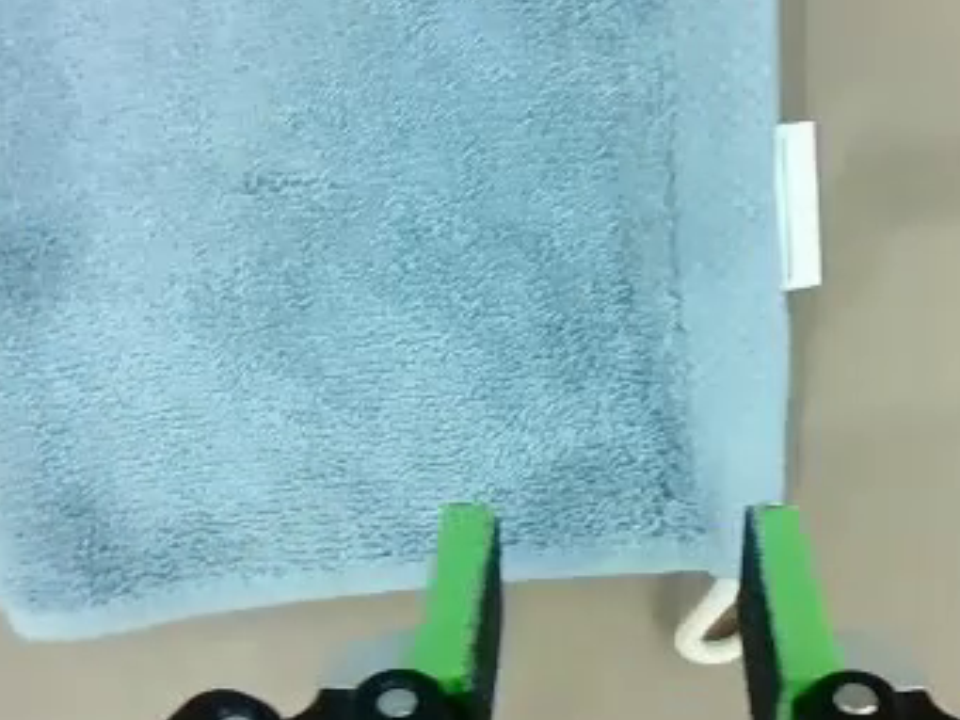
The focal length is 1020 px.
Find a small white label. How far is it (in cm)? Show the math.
Position in the image: (797, 148)
Opposite edges: (793, 125), (802, 286)
Apparent size = √((802 - 793)² + (286 - 125)²) = 161 px
Physical size ≈ 3.0 cm
Depth = focal length · physical size / apparent size = 1020 · 3.0 / 161 = 19.0 cm
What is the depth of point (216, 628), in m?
0.201
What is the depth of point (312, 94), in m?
0.173
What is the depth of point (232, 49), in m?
0.170
